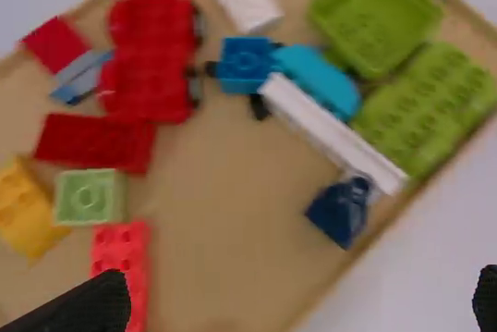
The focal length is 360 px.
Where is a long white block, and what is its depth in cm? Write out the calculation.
Pixel: (327, 127)
Opposite edges: (265, 83), (398, 190)
Span in pixels = sqrt((398 - 265)^2 + (190 - 83)^2) = 171 px
Real span ≈ 9.9 cm
Distance = focal length * real span / span in pixels = 360 * 9.9 / 171 = 20.8 cm
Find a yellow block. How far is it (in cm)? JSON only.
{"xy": [24, 209], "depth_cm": 21.4}
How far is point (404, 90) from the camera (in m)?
0.23
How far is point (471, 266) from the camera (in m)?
0.23
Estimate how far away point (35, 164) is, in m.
0.24
